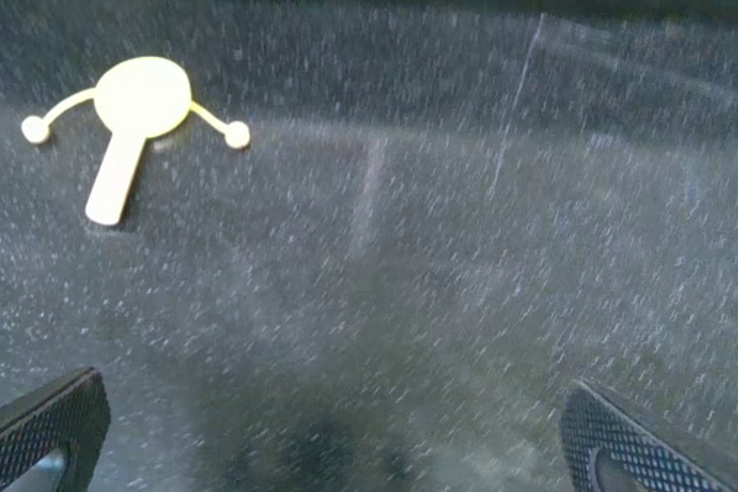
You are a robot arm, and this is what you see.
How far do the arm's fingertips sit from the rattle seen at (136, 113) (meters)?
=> 0.190 m
